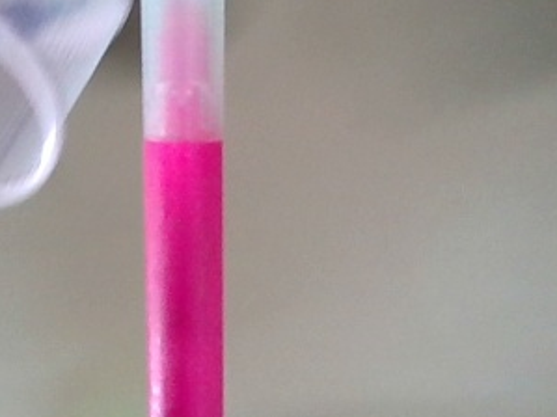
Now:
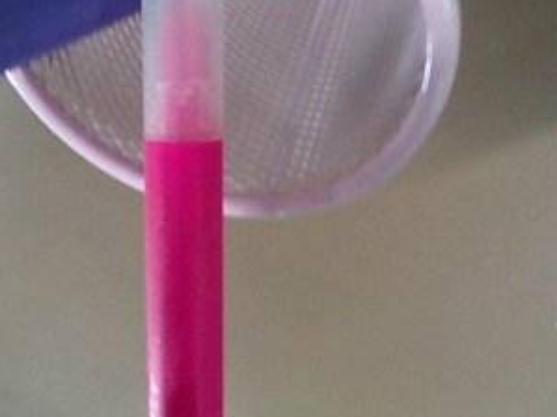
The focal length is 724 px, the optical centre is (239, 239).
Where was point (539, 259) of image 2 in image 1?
[232, 255]
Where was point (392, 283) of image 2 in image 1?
[136, 268]
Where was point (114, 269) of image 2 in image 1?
out of view
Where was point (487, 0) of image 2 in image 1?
hidden
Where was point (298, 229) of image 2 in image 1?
[65, 223]
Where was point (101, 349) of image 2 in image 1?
out of view
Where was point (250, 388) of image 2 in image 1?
[40, 351]
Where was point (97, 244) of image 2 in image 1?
out of view
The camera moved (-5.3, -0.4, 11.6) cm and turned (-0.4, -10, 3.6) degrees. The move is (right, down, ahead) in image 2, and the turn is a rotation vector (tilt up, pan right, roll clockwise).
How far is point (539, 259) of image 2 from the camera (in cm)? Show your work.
Same point in image 1: (232, 255)
Lens distortion: small
Corrected for the turn = (232, 255) rotated by (0.4, 10, -3.6) degrees = (360, 247)
Parallax in x = 360 − 539 = -179 px
Pixels from centre = 360 − 239 = 121 px
Depth = (focal length × move right − pixels from centre × move ahead) ÷ parallax = (724 × (-5.3) − 121 × 11.6) ÷ (-179) = (-3837.2 − 1403.6) ÷ (-179) = -5240.8 ÷ (-179) = 29.3 cm
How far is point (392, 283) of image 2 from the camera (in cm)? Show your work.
Same point in image 1: (136, 268)
Lens distortion: small
Corrected for the turn = (136, 268) rotated by (0.4, 10, -3.6) degrees = (265, 265)
Parallax in x = 265 − 392 = -127 px
Pixels from centre = 265 − 239 = 26 px
Depth = (focal length × move right − pixels from centre × move ahead) ÷ parallax = (724 × (-5.3) − 26 × 11.6) ÷ (-127) = (-3837.2 − 301.6) ÷ (-127) = -4138.8 ÷ (-127) = 32.6 cm
